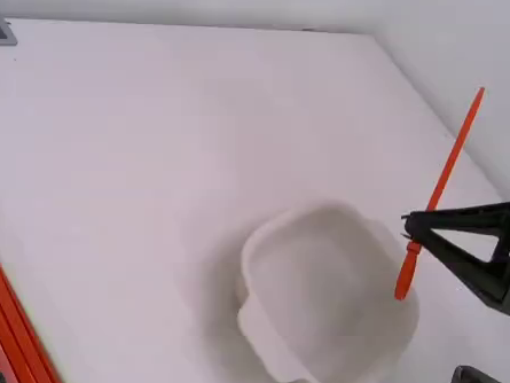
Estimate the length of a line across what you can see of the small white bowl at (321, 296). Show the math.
Actual size ≈ 15.1 cm
Opposite edges: (271, 219), (380, 380)
Size in pixels = √((380 − 271)² + (380 − 219)²) = 194 px
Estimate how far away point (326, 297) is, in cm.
41.1
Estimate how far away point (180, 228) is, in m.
0.361
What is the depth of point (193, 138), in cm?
42.8
